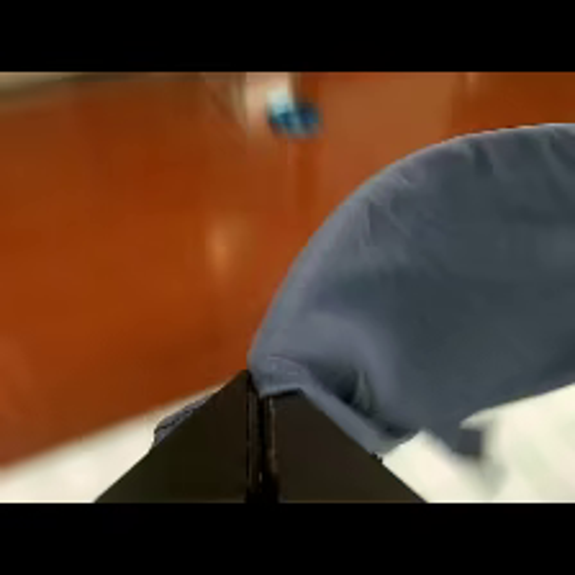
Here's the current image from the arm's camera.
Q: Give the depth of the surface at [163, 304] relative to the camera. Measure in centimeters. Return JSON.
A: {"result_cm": 94.3}
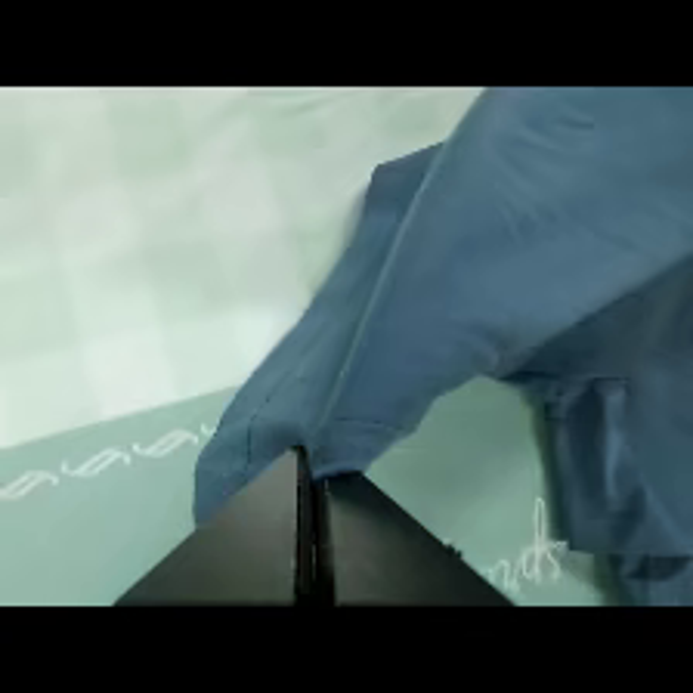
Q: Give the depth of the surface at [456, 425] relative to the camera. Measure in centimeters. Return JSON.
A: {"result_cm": 42.5}
